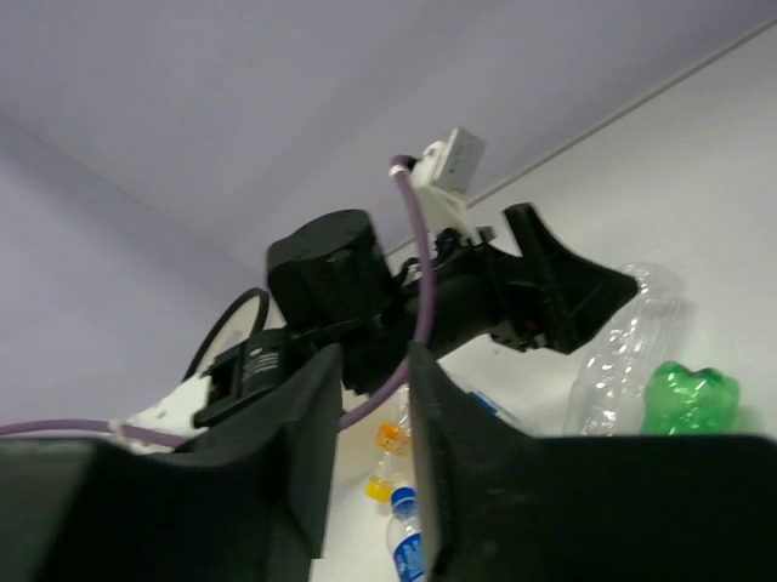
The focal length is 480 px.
What lateral offset separates the green bottle at (x=686, y=403) from the gripper's fingertips?
[A] 216 mm left
[B] 216 mm right
Answer:
[B] 216 mm right
Side offset from my fingertips to the blue-capped bottle at (x=408, y=560)?
[A] 22 mm right
[B] 22 mm left
Answer:
[A] 22 mm right
Tool tip moves 30 mm along its heading. Still short of the blue-capped bottle at (x=408, y=560) afterwards?
[A] No
[B] Yes
Answer:
[A] No
